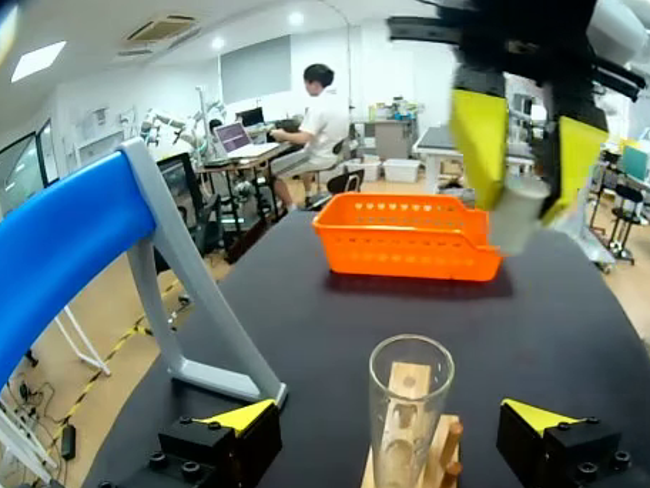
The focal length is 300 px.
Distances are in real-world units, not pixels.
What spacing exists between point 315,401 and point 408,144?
12.541ft

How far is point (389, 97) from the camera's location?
176.89 inches

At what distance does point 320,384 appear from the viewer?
299 mm

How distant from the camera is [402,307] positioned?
0.391 meters

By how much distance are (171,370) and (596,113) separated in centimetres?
44.1

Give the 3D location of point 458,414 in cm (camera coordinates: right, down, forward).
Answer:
(12.3, 16.2, 23.4)

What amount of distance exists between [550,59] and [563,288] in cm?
42.5

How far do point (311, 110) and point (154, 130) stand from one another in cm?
155.5

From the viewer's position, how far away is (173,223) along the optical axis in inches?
8.33

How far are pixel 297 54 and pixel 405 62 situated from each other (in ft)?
6.489

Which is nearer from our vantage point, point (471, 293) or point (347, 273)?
point (471, 293)

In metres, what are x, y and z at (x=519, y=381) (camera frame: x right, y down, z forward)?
(0.205, 0.144, 0.249)

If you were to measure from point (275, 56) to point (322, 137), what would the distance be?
3900 mm

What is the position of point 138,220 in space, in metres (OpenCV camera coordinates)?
(-0.136, -0.022, 0.190)

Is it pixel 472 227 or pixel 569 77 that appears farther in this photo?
pixel 472 227

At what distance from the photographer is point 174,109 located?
4.633 meters

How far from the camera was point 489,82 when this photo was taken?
90 mm

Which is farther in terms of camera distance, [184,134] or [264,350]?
[184,134]

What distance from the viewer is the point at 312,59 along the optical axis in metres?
4.770

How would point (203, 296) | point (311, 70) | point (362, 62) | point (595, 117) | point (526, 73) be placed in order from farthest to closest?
point (362, 62), point (311, 70), point (203, 296), point (526, 73), point (595, 117)

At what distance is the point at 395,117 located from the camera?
3.619 meters

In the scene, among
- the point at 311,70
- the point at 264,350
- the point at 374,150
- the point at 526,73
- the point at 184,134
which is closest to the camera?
the point at 526,73

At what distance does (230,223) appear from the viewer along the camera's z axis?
237.8cm
